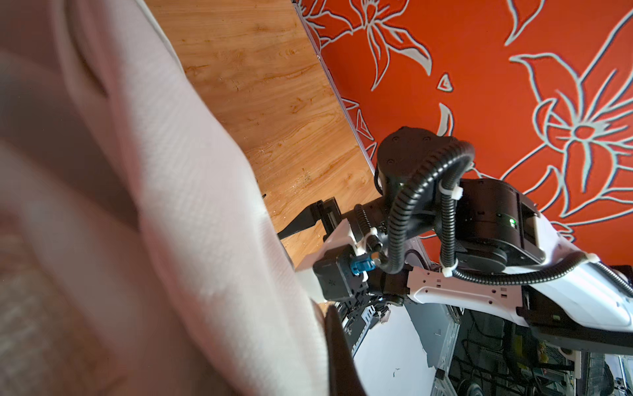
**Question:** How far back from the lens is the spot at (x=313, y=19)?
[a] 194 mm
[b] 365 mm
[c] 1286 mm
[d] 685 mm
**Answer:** d

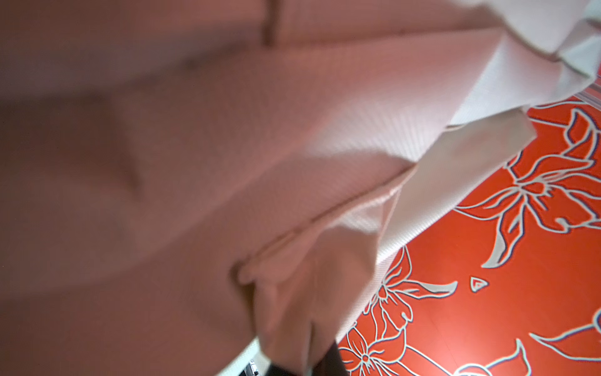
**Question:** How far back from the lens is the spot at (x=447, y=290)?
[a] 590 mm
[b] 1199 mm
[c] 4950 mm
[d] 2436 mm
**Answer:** a

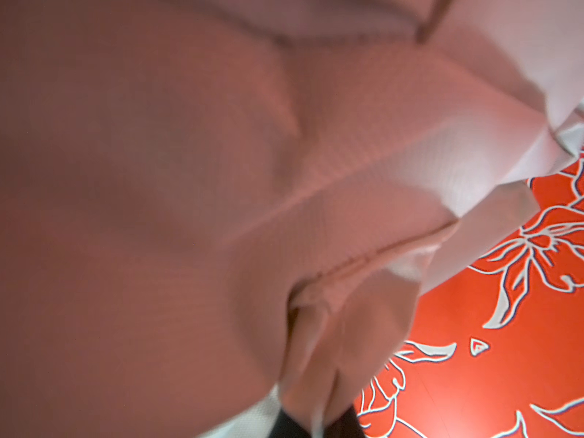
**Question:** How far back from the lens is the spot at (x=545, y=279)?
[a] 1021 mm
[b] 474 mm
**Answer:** b

